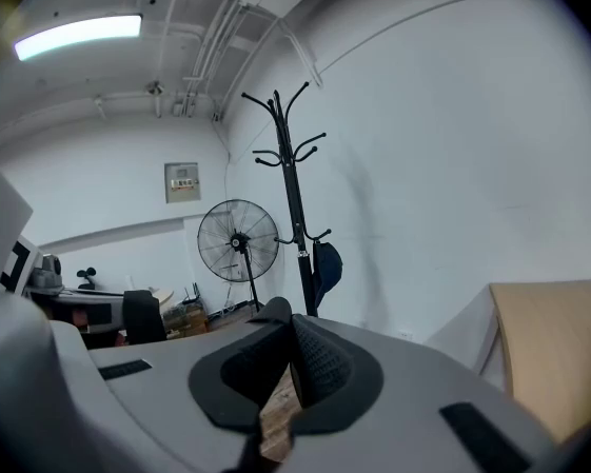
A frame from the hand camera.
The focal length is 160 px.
**The surface at [203, 183] farther than the surface at [179, 313] by?**
0.51 metres, approximately.

**Say the depth of the surface at [166, 139].**
Maybe 1.84 metres.

**From where this photo was taken, how far away is the surface at [180, 136]?**
About 1.97 metres from the camera.

**What's the camera's distance to the surface at [245, 112]?**
Roughly 1.81 metres.

**How far into the scene is the surface at [287, 101], counting from the camera?**
Its depth is about 1.21 metres.

**Looking at this photo, what's the depth of the surface at [182, 161]?**
Looks like 2.01 metres.

**Based on this photo, what's the distance between the surface at [203, 183] and the surface at [245, 112]?**
Estimated: 1.23 metres.

